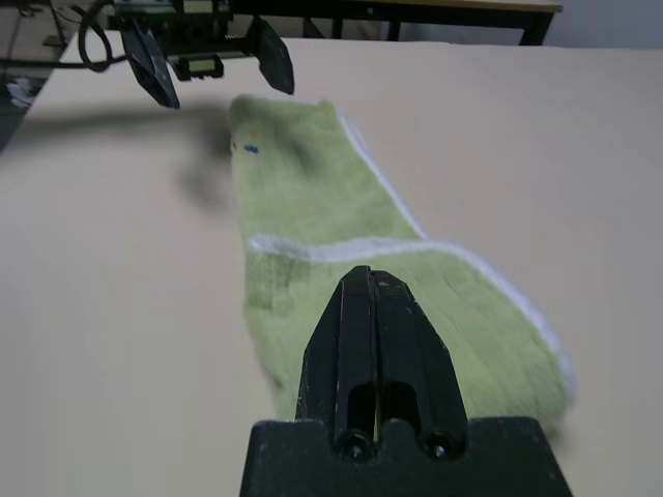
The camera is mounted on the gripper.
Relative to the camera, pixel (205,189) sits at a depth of 31.4 cm.
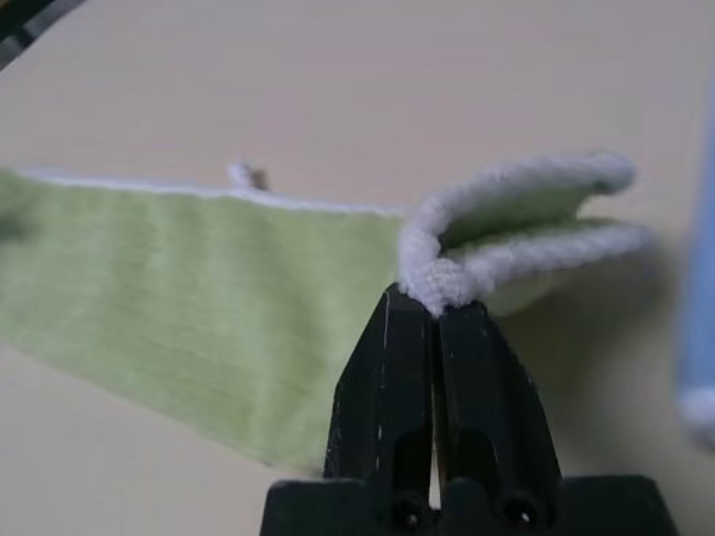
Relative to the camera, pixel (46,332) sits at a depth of 30.3 cm.
